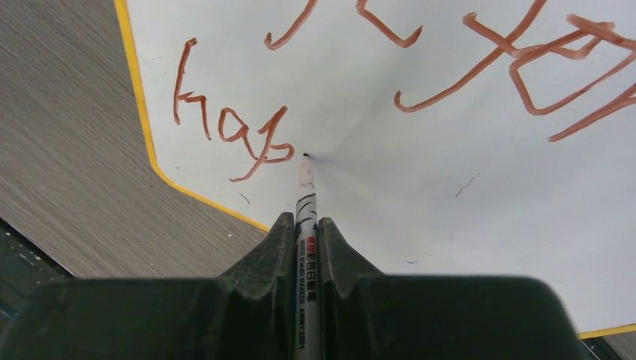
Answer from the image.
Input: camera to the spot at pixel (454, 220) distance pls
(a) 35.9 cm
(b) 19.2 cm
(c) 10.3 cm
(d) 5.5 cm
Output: b
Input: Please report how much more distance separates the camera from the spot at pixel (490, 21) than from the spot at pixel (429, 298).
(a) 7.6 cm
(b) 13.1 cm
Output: a
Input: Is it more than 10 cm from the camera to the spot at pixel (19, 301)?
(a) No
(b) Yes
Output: b
